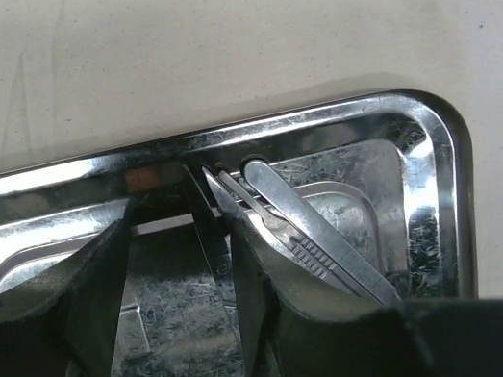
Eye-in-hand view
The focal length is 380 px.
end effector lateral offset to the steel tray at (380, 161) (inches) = right: 3.3
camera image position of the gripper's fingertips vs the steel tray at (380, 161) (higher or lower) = lower
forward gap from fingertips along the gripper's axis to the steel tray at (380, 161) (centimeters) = 2.3
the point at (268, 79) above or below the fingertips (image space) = above
